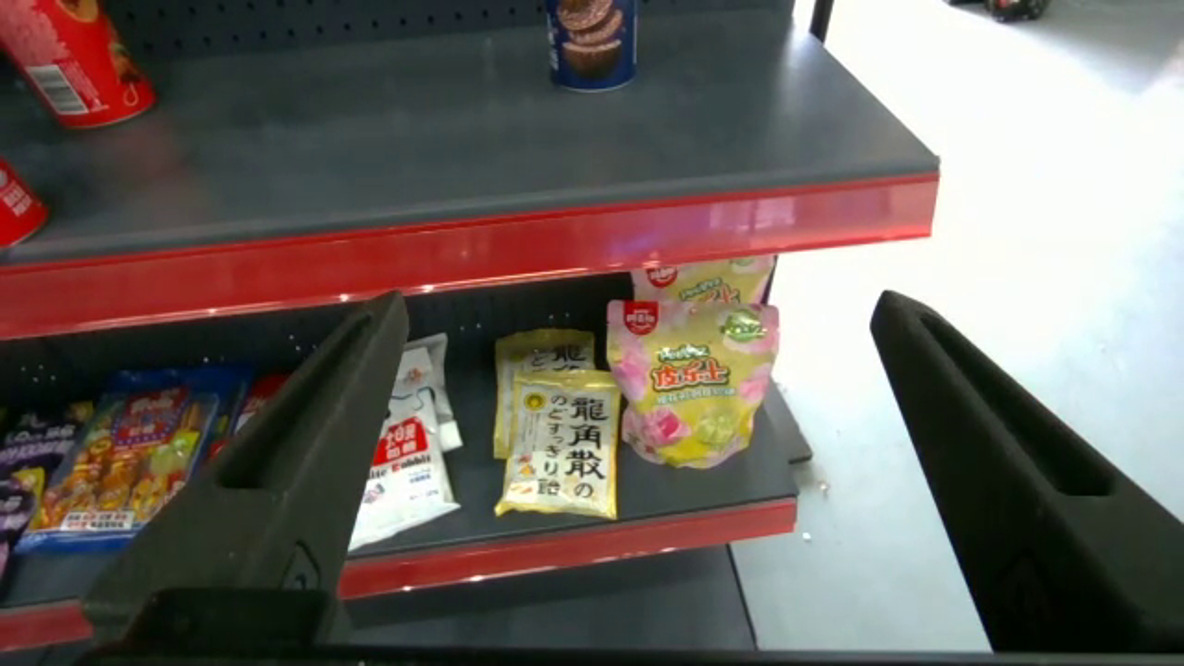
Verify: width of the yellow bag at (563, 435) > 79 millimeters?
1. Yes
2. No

1. Yes

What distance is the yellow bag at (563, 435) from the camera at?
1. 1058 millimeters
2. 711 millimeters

2. 711 millimeters

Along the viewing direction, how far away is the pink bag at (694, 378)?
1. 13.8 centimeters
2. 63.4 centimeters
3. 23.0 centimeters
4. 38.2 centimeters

2. 63.4 centimeters

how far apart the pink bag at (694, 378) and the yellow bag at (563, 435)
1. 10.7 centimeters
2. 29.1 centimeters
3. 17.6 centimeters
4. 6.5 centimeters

3. 17.6 centimeters

